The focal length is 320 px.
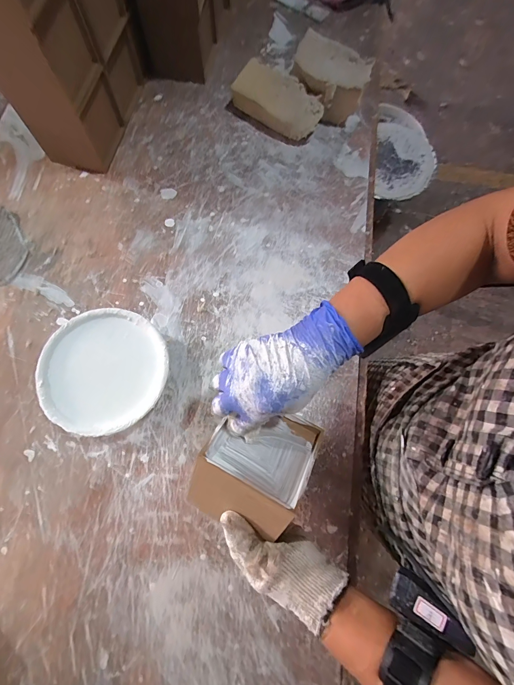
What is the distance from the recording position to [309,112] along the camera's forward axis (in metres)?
0.593

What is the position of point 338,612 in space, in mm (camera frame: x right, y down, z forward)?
(78, 260, 306)

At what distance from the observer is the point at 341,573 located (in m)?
0.335

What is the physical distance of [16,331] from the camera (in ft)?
1.658

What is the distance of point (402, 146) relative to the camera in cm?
108.1

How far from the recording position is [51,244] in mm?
547

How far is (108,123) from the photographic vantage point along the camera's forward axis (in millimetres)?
573

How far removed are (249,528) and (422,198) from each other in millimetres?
1458

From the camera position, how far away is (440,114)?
5.731 ft

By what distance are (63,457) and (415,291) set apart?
49.8cm

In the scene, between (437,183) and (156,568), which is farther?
(437,183)

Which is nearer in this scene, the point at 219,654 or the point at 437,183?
the point at 219,654

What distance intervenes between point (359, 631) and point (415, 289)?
318 millimetres

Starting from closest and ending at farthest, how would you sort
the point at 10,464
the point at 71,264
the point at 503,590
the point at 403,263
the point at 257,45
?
the point at 503,590, the point at 403,263, the point at 10,464, the point at 71,264, the point at 257,45

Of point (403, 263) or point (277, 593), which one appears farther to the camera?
point (277, 593)

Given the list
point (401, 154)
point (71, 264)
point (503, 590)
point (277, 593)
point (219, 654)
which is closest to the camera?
point (503, 590)

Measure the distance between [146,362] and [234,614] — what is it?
13.75 inches

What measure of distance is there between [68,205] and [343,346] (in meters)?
0.561

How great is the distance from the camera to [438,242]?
28.1 centimetres

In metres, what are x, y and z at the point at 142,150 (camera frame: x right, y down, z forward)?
(-0.222, -0.373, 0.613)

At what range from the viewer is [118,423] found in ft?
1.375

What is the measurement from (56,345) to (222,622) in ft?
1.412

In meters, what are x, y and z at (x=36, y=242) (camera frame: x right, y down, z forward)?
(-0.378, -0.173, 0.545)
